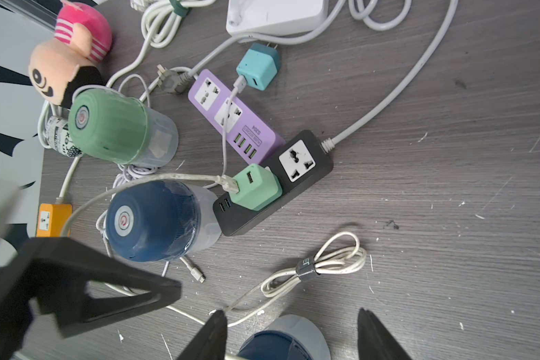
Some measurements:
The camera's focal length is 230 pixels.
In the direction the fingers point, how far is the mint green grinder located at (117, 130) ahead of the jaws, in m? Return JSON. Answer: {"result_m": 0.221}
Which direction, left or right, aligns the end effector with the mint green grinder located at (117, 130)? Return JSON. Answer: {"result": "left"}
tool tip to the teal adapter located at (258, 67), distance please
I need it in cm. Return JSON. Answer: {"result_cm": 27.8}
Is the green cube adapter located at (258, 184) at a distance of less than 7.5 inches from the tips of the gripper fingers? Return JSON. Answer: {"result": true}
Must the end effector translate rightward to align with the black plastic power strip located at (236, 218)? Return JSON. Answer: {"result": false}
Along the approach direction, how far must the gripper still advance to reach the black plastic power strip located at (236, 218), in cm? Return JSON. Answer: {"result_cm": 15.2}
